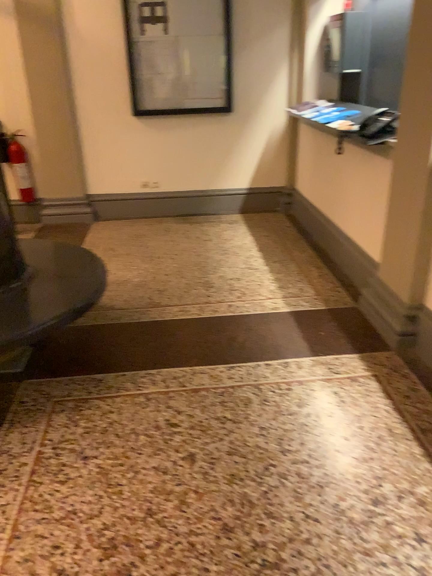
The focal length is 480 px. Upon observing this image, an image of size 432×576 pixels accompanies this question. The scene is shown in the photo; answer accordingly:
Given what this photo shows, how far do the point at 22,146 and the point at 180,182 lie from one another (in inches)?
61.1

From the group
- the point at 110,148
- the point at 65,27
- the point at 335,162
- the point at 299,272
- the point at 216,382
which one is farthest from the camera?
the point at 110,148

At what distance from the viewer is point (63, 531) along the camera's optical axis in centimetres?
162

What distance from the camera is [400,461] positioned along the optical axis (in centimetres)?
185

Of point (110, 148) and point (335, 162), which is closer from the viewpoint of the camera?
point (335, 162)

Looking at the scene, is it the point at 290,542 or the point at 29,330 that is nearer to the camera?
the point at 290,542

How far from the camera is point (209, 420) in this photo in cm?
210

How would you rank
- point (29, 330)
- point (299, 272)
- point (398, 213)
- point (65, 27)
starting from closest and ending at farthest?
1. point (29, 330)
2. point (398, 213)
3. point (299, 272)
4. point (65, 27)

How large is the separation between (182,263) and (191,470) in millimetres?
2118

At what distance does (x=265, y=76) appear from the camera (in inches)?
179

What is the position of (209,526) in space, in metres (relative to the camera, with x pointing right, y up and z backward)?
(-0.02, -0.83, -1.61)

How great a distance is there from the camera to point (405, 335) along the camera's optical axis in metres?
2.57

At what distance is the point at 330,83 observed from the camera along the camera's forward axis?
14.1ft

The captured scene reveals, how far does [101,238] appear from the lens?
4.42 meters

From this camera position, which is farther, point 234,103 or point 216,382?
point 234,103

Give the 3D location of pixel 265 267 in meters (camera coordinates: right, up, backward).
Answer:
(0.38, 0.11, -3.65)

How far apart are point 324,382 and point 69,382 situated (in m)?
1.25

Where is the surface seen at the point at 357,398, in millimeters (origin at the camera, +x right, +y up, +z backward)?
(659, -538, -2209)

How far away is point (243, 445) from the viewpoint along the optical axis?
1.96 metres

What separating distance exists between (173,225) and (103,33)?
183cm

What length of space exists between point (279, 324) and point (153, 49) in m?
2.99

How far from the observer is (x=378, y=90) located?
382cm

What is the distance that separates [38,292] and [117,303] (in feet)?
2.82
